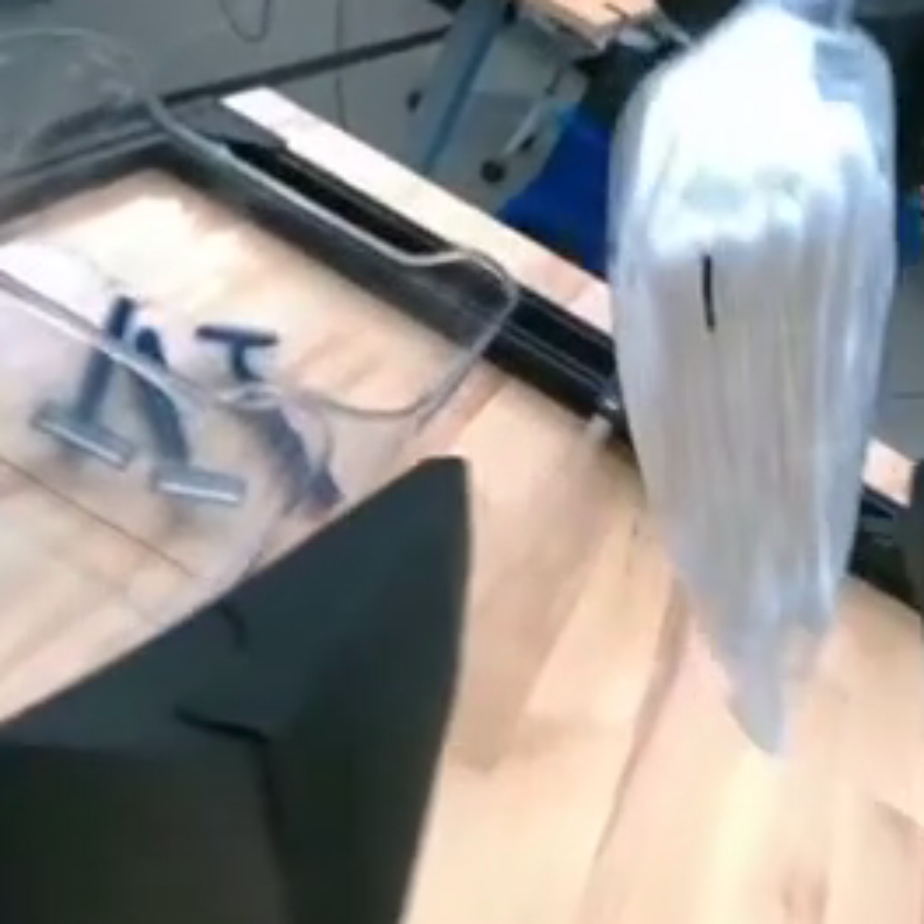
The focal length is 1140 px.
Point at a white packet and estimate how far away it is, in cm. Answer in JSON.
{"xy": [750, 194], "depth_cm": 13.0}
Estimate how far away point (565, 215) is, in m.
2.61
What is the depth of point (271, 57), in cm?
312.1
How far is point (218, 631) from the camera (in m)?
0.07
